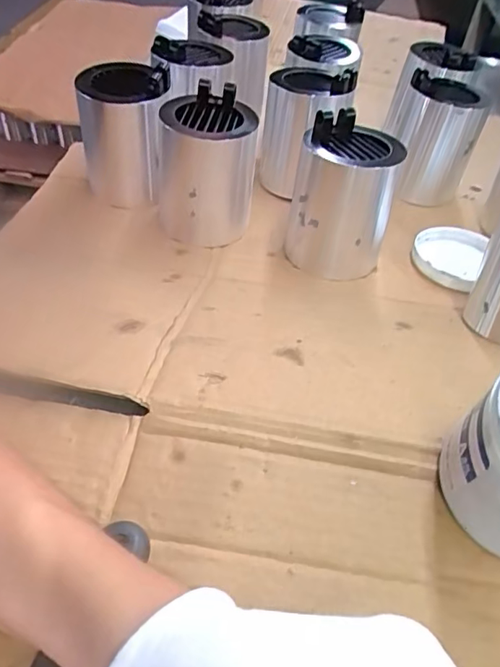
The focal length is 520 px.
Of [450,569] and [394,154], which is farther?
[394,154]

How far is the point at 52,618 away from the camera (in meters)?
0.173

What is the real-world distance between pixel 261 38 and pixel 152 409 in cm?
50.8

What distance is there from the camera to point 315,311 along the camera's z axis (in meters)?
0.410

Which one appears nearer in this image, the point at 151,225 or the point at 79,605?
the point at 79,605

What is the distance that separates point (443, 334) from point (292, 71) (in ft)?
1.097

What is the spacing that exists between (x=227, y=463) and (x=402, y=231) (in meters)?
0.370

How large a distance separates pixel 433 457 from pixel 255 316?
0.165 m

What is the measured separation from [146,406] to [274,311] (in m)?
0.152

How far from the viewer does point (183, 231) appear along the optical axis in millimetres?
500

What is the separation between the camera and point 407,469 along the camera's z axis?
0.278 metres

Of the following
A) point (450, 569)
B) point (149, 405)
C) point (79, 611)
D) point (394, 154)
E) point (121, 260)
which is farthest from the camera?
point (121, 260)

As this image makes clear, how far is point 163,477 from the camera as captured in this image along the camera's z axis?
0.267 metres

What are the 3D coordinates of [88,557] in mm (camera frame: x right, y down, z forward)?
(-56, 77, 180)

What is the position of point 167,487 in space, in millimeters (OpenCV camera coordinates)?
(-42, 78, 264)

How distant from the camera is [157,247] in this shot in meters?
0.490

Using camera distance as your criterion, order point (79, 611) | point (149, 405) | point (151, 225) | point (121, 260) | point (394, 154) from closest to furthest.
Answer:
point (79, 611) → point (149, 405) → point (394, 154) → point (121, 260) → point (151, 225)

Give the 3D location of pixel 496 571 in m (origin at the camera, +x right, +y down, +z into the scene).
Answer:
(0.119, 0.115, 0.251)

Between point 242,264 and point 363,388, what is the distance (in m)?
0.211

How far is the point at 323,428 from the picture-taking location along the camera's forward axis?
287 millimetres

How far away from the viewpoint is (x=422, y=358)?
366mm

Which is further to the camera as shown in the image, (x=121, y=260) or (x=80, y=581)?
(x=121, y=260)

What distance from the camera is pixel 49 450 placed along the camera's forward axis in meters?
0.273
